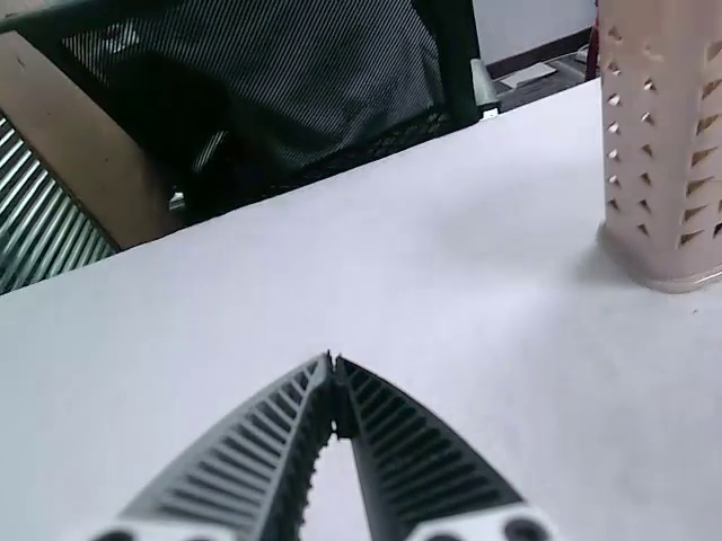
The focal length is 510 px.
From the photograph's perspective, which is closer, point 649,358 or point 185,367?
point 649,358

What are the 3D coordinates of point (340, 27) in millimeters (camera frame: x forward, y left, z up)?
(602, 26, 288)

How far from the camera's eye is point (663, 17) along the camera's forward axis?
7.52 inches

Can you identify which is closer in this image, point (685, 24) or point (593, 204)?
point (685, 24)

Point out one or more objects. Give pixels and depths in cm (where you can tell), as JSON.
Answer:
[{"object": "dark chair", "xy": [282, 91], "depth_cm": 64.7}, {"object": "basket", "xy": [665, 147], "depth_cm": 22.1}, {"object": "wooden panel", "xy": [68, 147]}]

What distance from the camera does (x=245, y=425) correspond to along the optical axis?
3.94 inches

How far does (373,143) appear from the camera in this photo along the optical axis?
71.6 centimetres

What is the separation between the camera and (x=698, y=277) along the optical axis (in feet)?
0.856

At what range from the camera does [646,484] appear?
204 mm

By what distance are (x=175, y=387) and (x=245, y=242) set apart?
14.3 cm

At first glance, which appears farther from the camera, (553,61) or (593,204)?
(553,61)

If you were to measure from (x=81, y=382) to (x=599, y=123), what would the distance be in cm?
43.0

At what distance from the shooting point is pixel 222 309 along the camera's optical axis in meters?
0.374

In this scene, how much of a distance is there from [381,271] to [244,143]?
1.378 ft

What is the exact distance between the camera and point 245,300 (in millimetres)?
373

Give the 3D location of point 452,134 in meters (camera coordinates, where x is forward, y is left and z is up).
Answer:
(0.456, -0.081, 0.123)

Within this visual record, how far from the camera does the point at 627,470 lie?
0.210m

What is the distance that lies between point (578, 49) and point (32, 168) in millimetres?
2154
